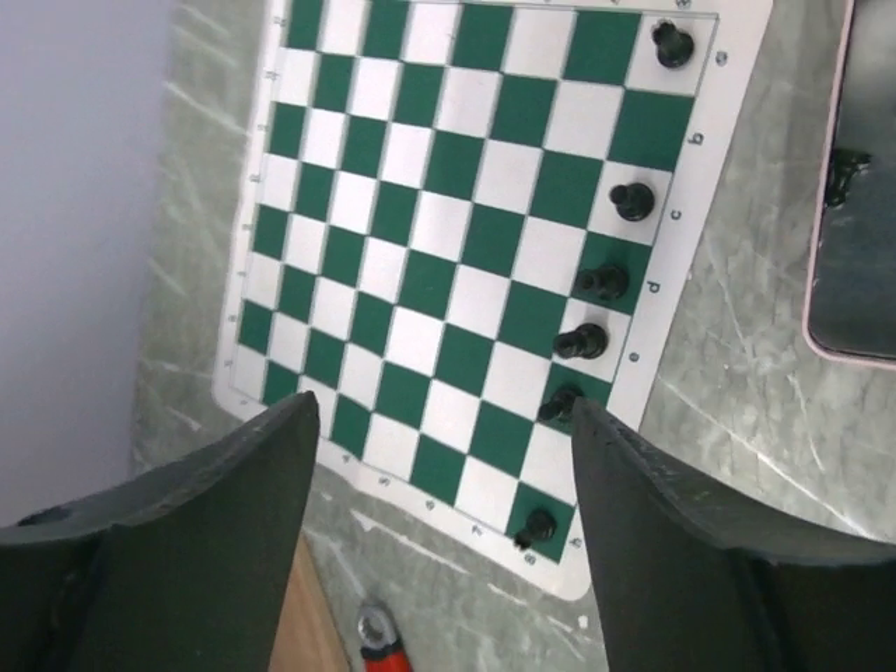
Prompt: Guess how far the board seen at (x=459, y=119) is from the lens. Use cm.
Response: 36.0 cm

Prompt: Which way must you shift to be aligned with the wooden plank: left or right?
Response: left

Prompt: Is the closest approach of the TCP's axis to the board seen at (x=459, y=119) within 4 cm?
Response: nope

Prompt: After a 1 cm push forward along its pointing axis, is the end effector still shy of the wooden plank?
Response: yep

